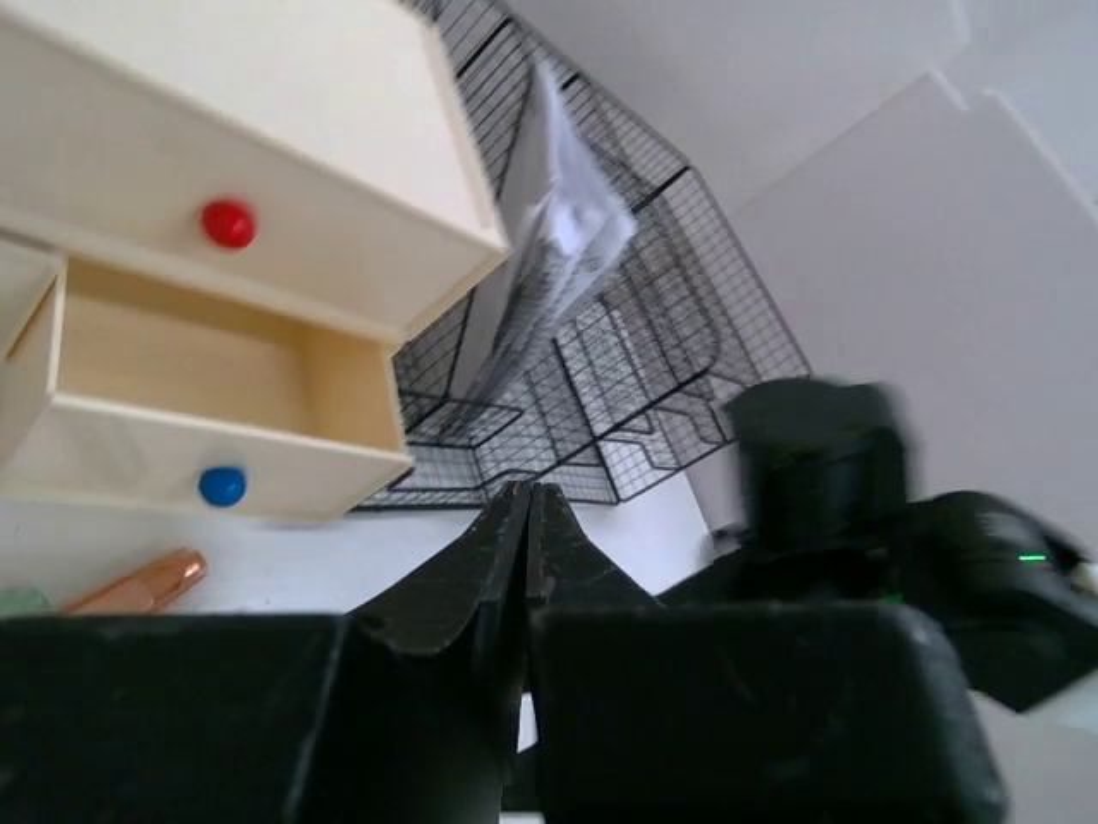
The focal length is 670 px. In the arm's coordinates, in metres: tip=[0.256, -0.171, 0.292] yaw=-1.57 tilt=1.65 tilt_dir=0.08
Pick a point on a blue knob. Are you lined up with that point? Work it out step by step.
Blue knob: pixel (223, 484)
Going straight down, the gripper lands at: (65, 788)
Error right in the picture ≈ -0.021 m (measured parallel to the ground, though from here the point appears right of the landing spot)
Error up in the picture ≈ 0.086 m
Picture right, in the arm's axes = (cos(yaw), sin(yaw)) = (cos(-1.57), sin(-1.57)) = (0.001, -1.000)
Picture up, in the arm's axes = (-sin(yaw), cos(yaw)) = (1.000, 0.001)
Move = error right * picture right + error up * picture up = -0.021 * (0.001, -1.000) + 0.086 * (1.000, 0.001) = (0.086, 0.021) m
Target = tip + move = (0.256, -0.171) + (0.086, 0.021) = (0.342, -0.150) m
Length of the move = sqrt(0.086^2 + 0.021^2) = 0.089 m
Lined up (within 0.02 m)? 0.089 >= 0.02, so no
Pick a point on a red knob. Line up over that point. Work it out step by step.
Red knob: pixel (227, 218)
Going straight down, the gripper lands at: (65, 788)
Error right in the picture ≈ -0.077 m (measured parallel to the ground, though from here the point appears right of the landing spot)
Error up in the picture ≈ 0.130 m
Picture right, in the arm's axes = (cos(yaw), sin(yaw)) = (cos(-1.57), sin(-1.57)) = (0.001, -1.000)
Picture up, in the arm's axes = (-sin(yaw), cos(yaw)) = (1.000, 0.001)
Move = error right * picture right + error up * picture up = -0.077 * (0.001, -1.000) + 0.130 * (1.000, 0.001) = (0.130, 0.077) m
Target = tip + move = (0.256, -0.171) + (0.130, 0.077) = (0.386, -0.094) m
Length of the move = sqrt(0.130^2 + 0.077^2) = 0.151 m
Lined up already (within 0.02 m)? 0.151 >= 0.02, so no
